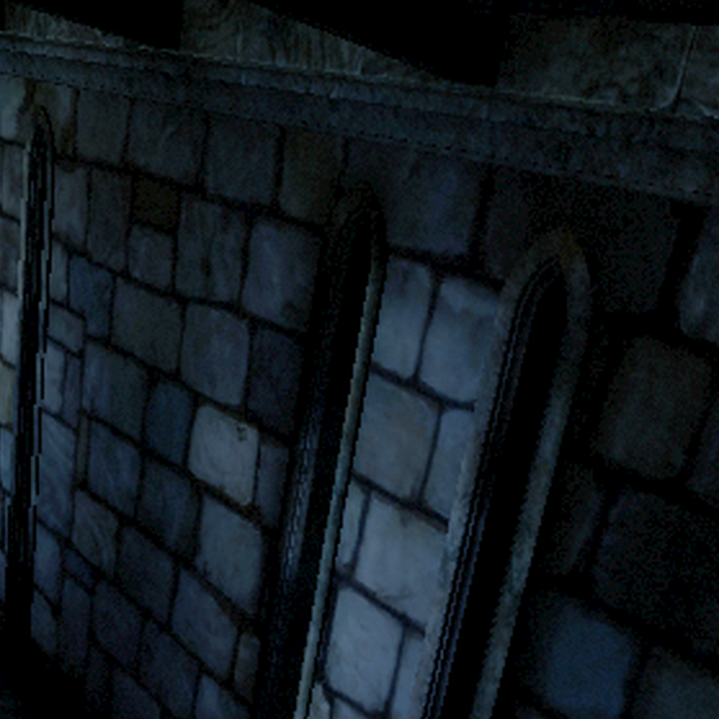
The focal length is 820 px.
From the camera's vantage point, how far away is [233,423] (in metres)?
4.06

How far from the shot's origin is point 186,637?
14.4 feet

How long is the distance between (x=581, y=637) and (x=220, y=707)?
2.34m

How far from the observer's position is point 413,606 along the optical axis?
3.16m

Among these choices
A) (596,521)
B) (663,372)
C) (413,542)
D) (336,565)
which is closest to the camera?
(663,372)

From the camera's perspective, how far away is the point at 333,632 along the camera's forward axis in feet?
11.5

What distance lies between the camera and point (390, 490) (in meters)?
3.26

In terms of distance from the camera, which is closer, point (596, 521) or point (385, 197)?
point (596, 521)

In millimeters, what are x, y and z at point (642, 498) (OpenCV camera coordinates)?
(877, 429, 2421)

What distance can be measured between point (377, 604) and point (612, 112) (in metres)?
2.04

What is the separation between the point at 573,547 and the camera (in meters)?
2.60

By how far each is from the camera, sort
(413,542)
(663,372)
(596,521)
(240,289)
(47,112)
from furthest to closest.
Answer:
(47,112)
(240,289)
(413,542)
(596,521)
(663,372)

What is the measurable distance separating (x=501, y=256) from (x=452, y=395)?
53 cm

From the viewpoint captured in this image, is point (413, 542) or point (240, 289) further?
point (240, 289)

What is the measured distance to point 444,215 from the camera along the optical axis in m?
3.06

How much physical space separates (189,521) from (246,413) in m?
0.78

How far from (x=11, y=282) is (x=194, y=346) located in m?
2.12

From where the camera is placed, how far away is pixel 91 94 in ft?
16.3

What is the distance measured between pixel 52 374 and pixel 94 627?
5.15 ft

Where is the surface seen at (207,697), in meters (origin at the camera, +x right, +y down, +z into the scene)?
(-0.79, 1.78, 4.28)

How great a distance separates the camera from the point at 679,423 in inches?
92.1

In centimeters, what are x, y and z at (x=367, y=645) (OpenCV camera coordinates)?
(3, 121, 337)

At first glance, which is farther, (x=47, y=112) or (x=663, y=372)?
(x=47, y=112)
